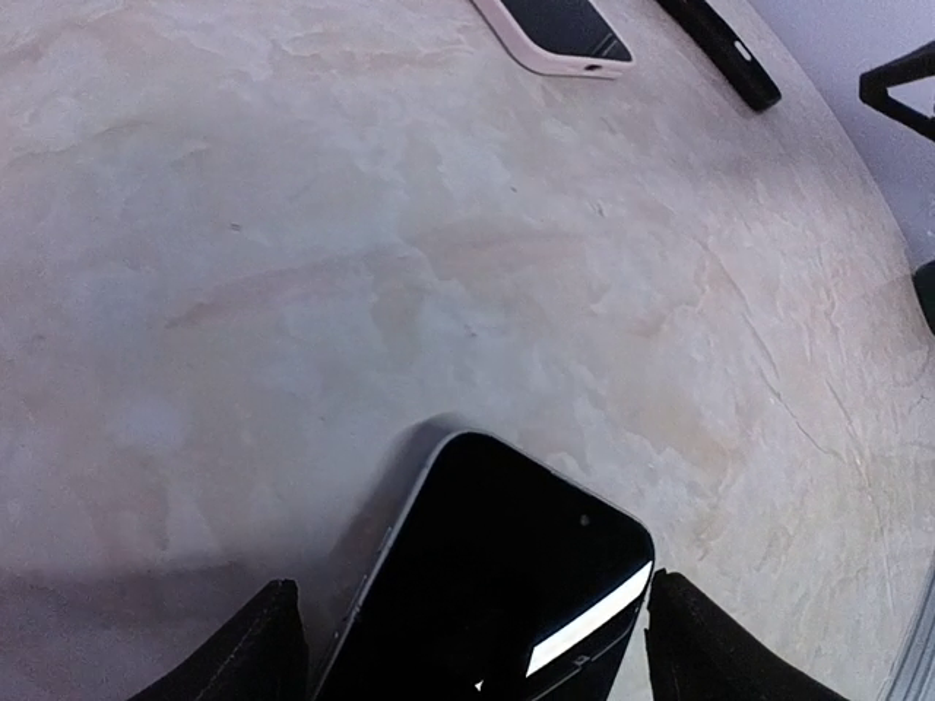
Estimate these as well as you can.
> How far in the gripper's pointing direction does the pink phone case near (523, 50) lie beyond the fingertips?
Approx. 16.3 centimeters.
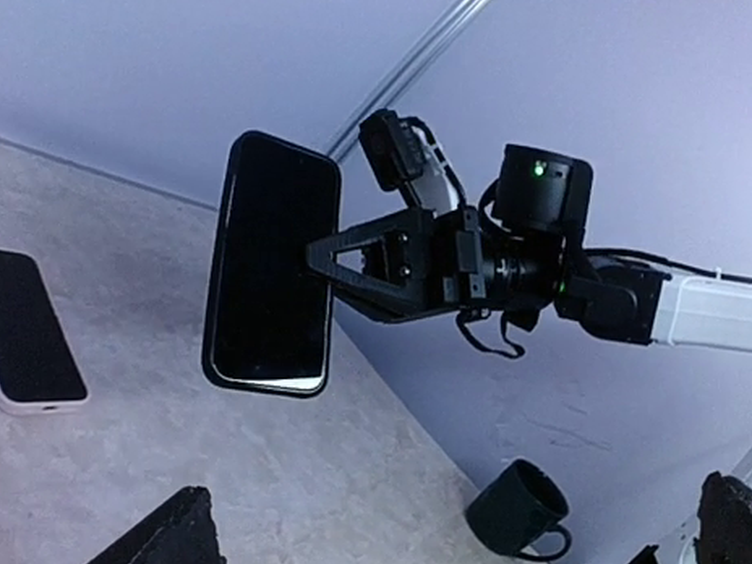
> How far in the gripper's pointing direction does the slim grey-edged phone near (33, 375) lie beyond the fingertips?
Approx. 17.0 centimeters.
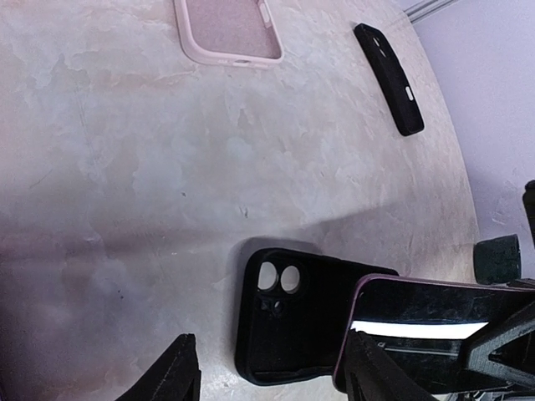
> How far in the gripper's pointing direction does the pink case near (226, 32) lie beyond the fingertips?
Approx. 14.6 centimeters.
